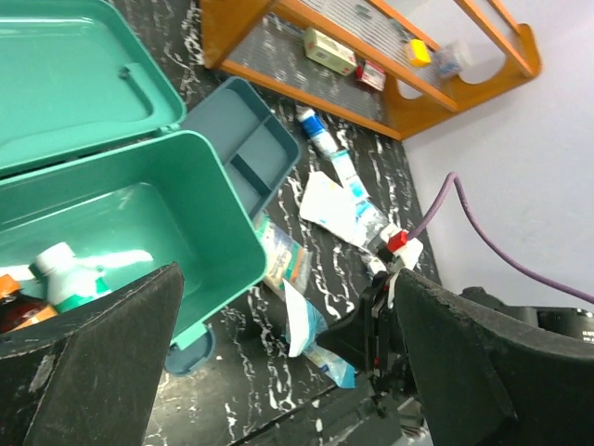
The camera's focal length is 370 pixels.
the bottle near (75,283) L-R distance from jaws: left: 7.3 in
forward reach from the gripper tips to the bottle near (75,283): 3.2 in
